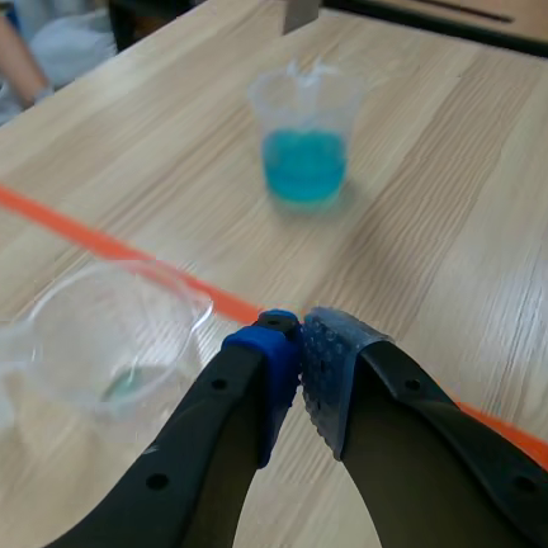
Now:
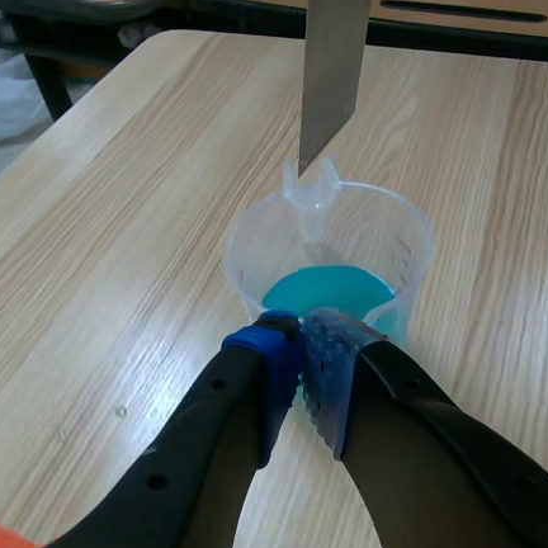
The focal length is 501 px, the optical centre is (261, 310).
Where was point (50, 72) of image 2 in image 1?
[124, 22]
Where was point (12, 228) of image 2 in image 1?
[109, 94]
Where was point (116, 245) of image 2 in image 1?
[177, 112]
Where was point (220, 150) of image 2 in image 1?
[257, 70]
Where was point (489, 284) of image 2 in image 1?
[410, 163]
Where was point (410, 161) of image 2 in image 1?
[384, 94]
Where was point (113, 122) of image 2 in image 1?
[185, 43]
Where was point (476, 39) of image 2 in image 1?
[457, 28]
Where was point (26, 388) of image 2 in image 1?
[112, 174]
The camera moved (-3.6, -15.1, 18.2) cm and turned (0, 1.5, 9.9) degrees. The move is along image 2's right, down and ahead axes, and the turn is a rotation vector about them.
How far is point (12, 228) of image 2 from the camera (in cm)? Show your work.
In image 1: (109, 94)
Lens distortion: small
Corrected for the turn = (109, 94) rotated by (0, -1.5, -9.9) degrees = (59, 123)
Parallax in y = 123 − 228 = -105 px
Pixels from centre = 123 − 310 = -187 px
Depth = (focal length × move down − pixels from centre × move ahead) / parallax = (501 × (-15.1) − (-187) × 18.2) / (-105) = (-7565.1 − (-3403.4)) / (-105) = -4161.7 / (-105) = 39.6 cm
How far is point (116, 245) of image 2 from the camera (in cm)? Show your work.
In image 1: (177, 112)
Lens distortion: small
Corrected for the turn = (177, 112) rotated by (0, -1.5, -9.9) degrees = (130, 130)
Parallax in y = 130 − 245 = -115 px
Pixels from centre = 130 − 310 = -180 px
Depth = (focal length × move down − pixels from centre × move ahead) / parallax = (501 × (-15.1) − (-180) × 18.2) / (-115) = (-7565.1 − (-3276)) / (-115) = -4289.1 / (-115) = 37.3 cm
